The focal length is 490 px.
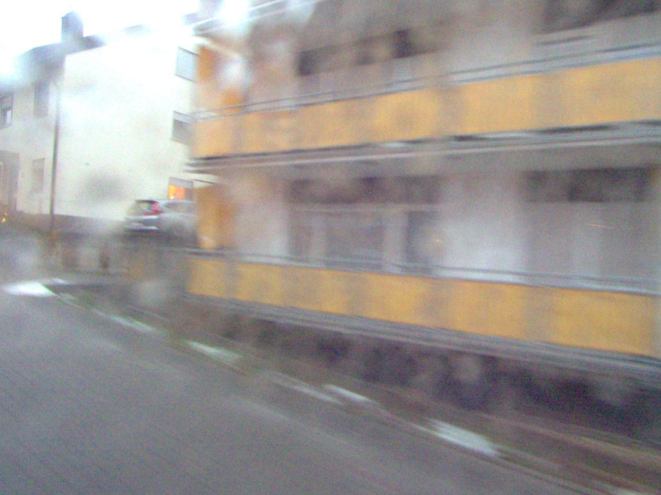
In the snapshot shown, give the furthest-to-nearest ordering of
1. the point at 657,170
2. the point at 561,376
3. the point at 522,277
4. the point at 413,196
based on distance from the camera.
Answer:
the point at 413,196 → the point at 522,277 → the point at 561,376 → the point at 657,170

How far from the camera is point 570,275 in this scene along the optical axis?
7.57 meters

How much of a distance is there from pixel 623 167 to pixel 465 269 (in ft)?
9.78

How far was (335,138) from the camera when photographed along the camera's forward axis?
8503mm

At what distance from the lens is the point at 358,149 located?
26.9ft

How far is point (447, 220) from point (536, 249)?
65.6 inches

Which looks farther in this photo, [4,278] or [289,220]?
[289,220]

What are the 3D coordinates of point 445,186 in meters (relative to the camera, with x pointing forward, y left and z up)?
(8.89, -2.14, 1.09)

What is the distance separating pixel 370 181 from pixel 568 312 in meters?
4.80

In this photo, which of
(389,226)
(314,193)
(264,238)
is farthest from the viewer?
(264,238)

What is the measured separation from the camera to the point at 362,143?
26.7 ft

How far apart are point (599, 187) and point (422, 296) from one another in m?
3.25

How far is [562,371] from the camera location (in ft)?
24.6

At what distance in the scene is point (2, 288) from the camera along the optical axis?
8446mm

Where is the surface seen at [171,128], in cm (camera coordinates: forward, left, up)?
(2211, 686, 499)

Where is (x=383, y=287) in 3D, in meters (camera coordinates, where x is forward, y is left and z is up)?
(7.81, -0.88, -0.62)

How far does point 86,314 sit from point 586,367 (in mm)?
6681

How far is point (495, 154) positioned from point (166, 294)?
709 centimetres

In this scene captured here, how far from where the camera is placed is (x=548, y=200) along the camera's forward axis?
7.82 meters

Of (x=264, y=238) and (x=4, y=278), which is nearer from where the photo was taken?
(x=4, y=278)

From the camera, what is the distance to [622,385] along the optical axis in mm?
7050

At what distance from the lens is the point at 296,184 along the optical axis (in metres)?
10.9

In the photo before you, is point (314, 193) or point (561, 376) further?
point (314, 193)
